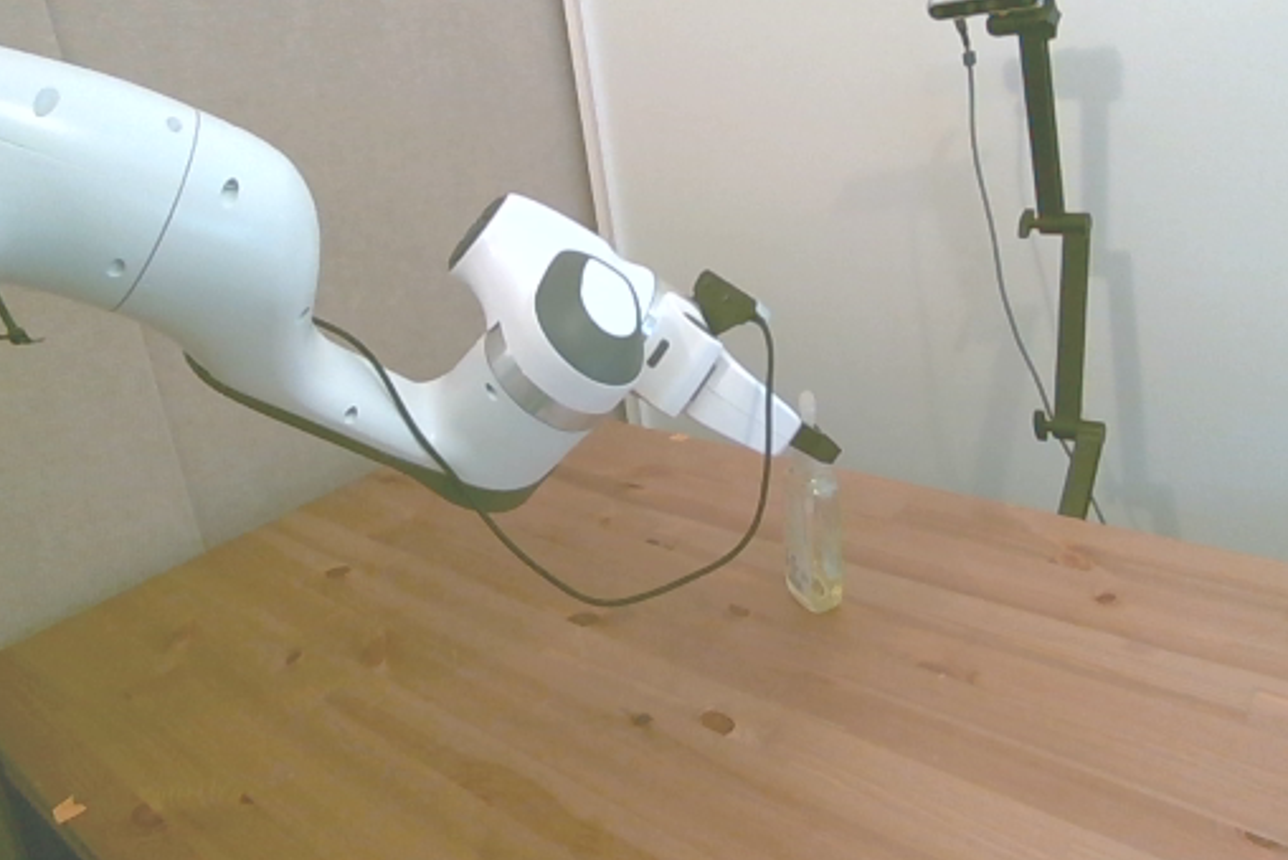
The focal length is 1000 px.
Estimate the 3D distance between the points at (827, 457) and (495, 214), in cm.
34.3
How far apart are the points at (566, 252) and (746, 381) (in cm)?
15.2
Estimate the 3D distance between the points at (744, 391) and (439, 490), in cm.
21.3
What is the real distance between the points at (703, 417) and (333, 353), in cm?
24.7
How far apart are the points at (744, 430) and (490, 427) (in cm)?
17.7
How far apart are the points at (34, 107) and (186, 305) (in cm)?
10.8
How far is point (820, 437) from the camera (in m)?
0.81
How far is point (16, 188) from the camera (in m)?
0.42
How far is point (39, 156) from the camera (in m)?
0.42
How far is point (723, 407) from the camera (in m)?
0.69
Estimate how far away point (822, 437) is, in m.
0.81
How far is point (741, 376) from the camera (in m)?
0.69
